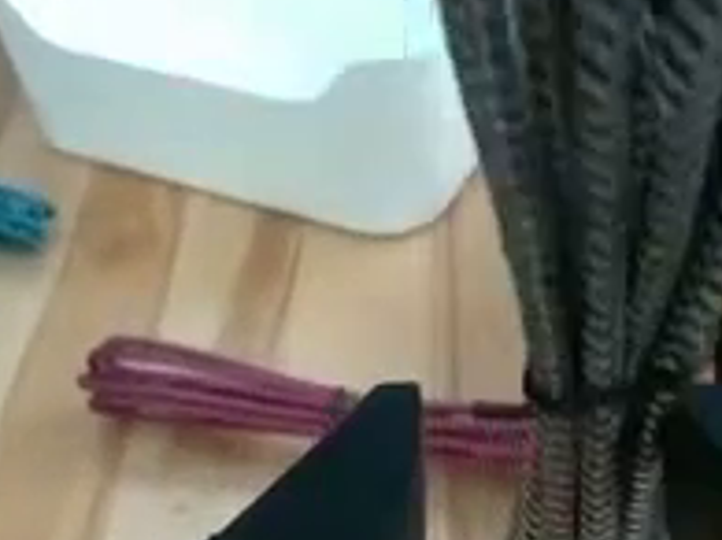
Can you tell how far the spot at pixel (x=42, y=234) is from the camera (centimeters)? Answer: About 44.4 centimetres.
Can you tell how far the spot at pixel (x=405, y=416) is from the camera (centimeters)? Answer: About 10.1 centimetres.
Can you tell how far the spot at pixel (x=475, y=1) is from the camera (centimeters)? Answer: About 7.8 centimetres.
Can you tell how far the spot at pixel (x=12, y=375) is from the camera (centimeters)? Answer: About 39.9 centimetres.
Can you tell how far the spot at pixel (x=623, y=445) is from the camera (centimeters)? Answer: About 10.0 centimetres.
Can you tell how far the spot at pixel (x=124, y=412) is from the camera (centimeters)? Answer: About 37.6 centimetres.
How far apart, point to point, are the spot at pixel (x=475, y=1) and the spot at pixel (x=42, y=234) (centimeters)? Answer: About 38.6 centimetres.
